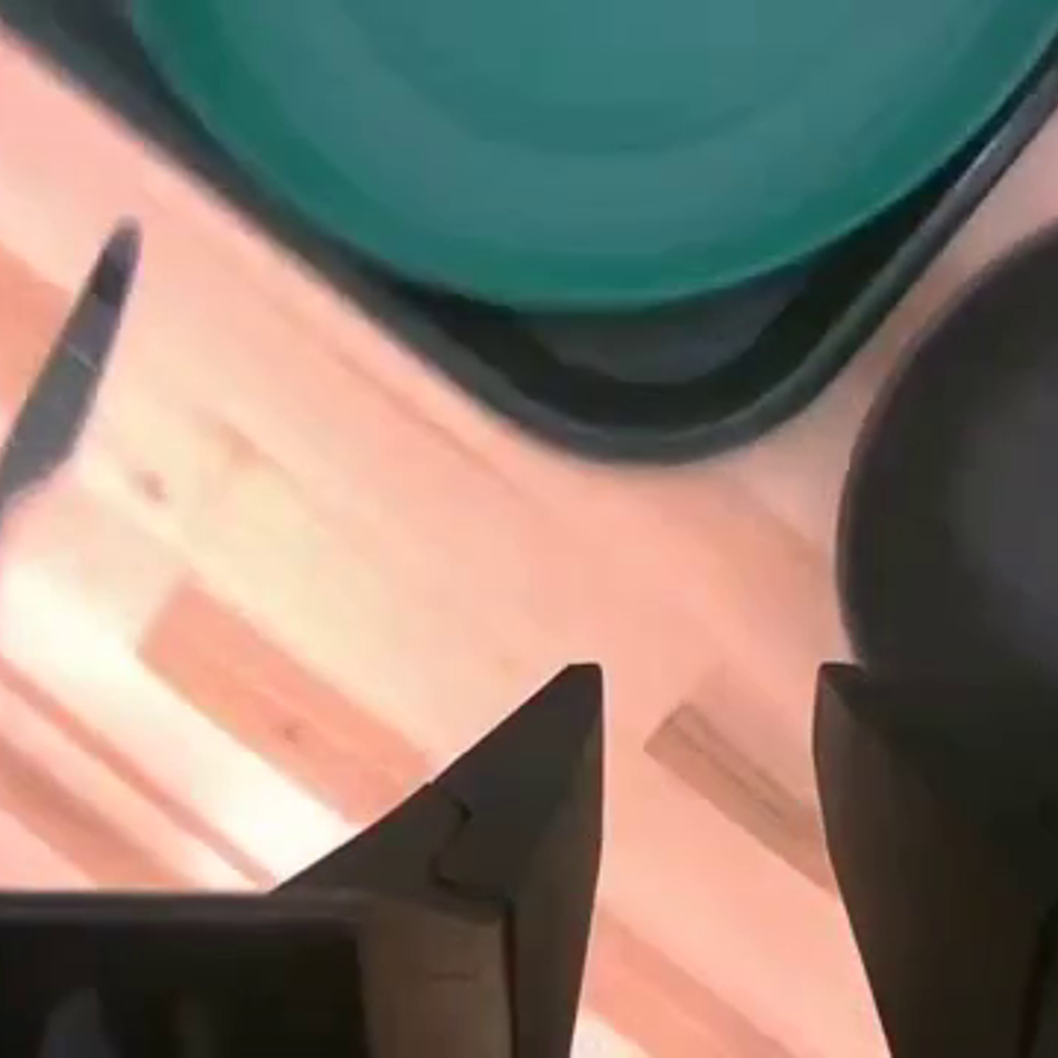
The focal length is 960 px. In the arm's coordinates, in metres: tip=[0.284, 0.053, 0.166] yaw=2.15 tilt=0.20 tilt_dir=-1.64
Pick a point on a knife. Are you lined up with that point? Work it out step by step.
Knife: at (48, 421)
Going straight down, the gripper lands at: (751, 456)
Gap right in the image ~ -0.226 m
Gap up in the image ~ 0.008 m
Image right, in the arm's axes = (cos(yaw), sin(yaw)) = (cos(2.15), sin(2.15)) = (-0.547, 0.837)
Image up, in the arm's axes = (-sin(yaw), cos(yaw)) = (-0.837, -0.547)
Move = gap right * image right + gap up * image up = -0.226 * (-0.547, 0.837) + 0.008 * (-0.837, -0.547) = (0.117, -0.194) m
New position = tip + move = (0.284, 0.053) + (0.117, -0.194) = (0.401, -0.141) m
Distance to move = sqrt(0.117**2 + (-0.194)**2) = 0.227 m
Lined up (within 0.02 m)? 0.227 >= 0.02, so no
